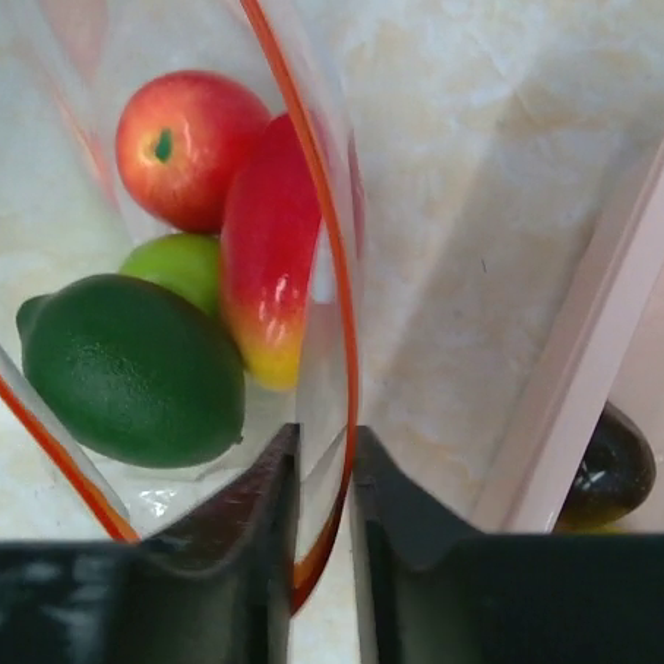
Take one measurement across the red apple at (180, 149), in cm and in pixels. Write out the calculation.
Actual size: about 6.9 cm
Endpoints: (152, 212), (215, 74)
Apparent size = sqrt((215 - 152)^2 + (212 - 74)^2) = 152 px
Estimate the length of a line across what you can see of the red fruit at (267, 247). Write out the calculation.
Actual size: about 10.7 cm
Endpoints: (249, 372), (287, 116)
Apparent size = sqrt((287 - 249)^2 + (372 - 116)^2) = 259 px
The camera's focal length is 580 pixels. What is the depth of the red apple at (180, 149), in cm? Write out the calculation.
Depth = focal length * actual size / apparent size = 580 * 6.9 / 152 = 26.3 cm
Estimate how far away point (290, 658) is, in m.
0.309
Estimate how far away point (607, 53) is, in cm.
32.7
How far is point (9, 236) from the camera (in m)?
0.327
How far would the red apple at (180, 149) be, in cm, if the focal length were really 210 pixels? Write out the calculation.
Depth = focal length * actual size / apparent size = 210 * 6.9 / 152 = 9.5 cm
